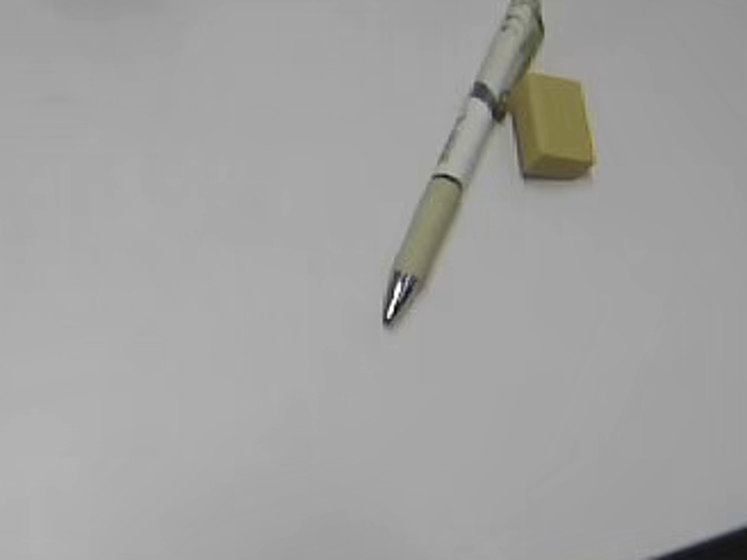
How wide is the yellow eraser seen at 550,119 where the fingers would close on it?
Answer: around 2.2 centimetres
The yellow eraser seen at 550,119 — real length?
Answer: around 3.5 centimetres
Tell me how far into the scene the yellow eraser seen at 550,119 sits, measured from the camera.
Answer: around 36.7 centimetres
